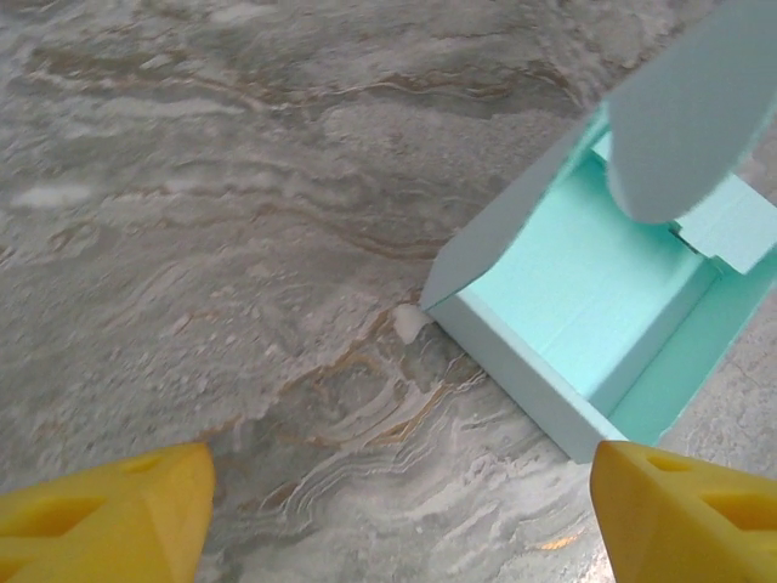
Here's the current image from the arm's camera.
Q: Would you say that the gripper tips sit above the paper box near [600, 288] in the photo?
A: No.
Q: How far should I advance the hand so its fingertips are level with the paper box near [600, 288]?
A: The axial distance from the jaws to the paper box is 157 mm.
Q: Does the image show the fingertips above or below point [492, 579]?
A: The fingertips appear above point [492, 579] in the image.
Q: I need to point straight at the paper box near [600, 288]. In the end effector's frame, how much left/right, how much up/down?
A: To center the paper box near [600, 288] on the tool axis, the gripper moves 104 mm to the right and 34 mm down.
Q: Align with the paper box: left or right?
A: Relative to the gripper, the paper box is on the right.
